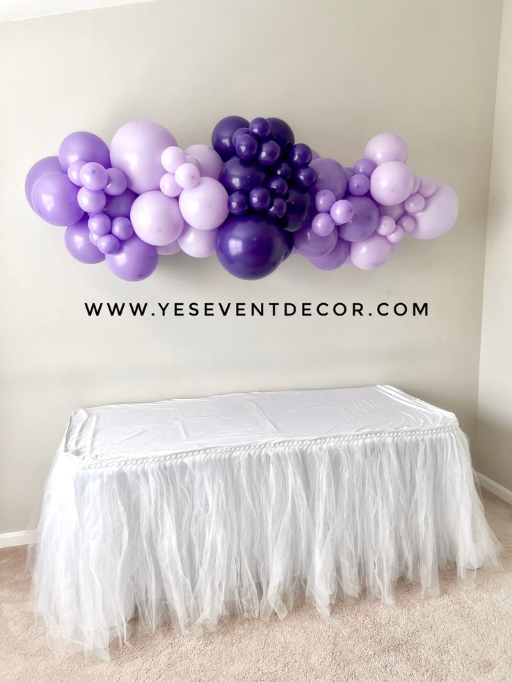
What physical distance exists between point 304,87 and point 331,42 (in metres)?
0.23

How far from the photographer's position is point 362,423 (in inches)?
74.2

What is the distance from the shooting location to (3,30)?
189 centimetres

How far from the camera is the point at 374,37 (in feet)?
7.29

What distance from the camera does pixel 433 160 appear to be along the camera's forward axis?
2.39 metres

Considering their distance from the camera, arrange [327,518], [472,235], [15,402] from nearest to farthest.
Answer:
[327,518], [15,402], [472,235]

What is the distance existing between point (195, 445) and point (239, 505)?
0.86 feet

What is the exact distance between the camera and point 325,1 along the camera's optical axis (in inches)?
84.6

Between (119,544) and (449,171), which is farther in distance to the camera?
(449,171)

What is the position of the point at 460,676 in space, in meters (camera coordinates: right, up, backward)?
(0.60, -0.99, -1.48)

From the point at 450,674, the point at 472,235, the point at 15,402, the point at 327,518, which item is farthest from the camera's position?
the point at 472,235

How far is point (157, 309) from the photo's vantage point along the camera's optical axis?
2.18m

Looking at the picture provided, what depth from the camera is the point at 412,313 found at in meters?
2.47

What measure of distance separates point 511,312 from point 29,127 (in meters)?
2.27

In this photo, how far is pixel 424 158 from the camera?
2379 mm

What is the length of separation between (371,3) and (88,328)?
6.13 ft

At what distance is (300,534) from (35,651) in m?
0.92

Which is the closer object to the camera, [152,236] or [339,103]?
[152,236]

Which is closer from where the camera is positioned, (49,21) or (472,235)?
(49,21)

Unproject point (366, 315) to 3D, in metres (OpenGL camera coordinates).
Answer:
(0.53, 0.12, -2.40)

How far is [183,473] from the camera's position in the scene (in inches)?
65.1

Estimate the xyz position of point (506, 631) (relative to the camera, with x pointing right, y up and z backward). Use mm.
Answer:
(819, -952, -1650)

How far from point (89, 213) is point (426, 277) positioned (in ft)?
5.21
